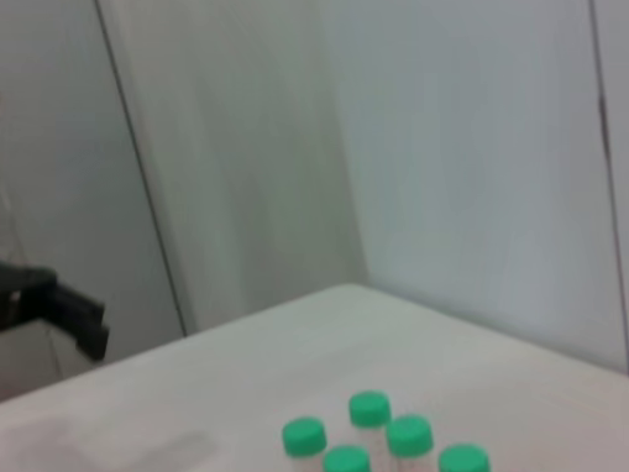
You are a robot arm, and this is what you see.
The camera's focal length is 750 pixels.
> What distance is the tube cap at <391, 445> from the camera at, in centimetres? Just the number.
38.6
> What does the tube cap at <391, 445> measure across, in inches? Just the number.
0.9
